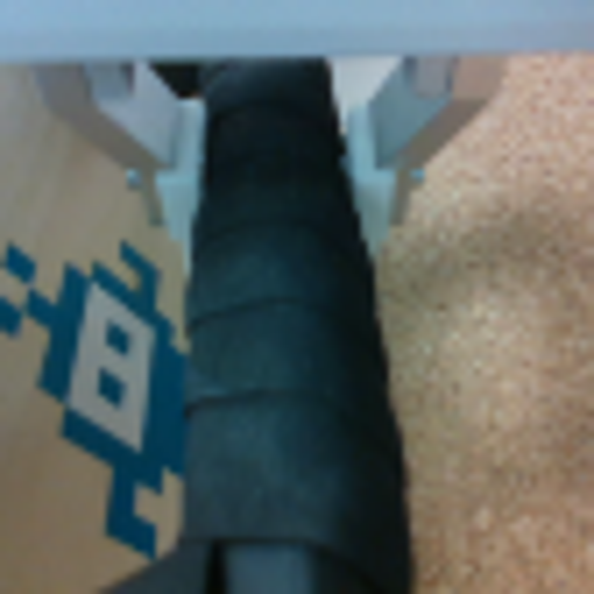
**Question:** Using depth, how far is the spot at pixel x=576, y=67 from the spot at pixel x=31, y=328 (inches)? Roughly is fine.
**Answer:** 10

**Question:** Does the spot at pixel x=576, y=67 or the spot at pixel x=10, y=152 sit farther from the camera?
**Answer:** spot at pixel x=576, y=67

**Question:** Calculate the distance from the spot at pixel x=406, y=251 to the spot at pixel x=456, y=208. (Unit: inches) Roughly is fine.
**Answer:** 1

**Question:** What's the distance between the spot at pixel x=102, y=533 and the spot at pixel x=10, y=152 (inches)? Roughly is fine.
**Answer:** 5

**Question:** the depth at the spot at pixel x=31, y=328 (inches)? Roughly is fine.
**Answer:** 8

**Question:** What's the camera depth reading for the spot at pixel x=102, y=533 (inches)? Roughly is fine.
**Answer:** 8

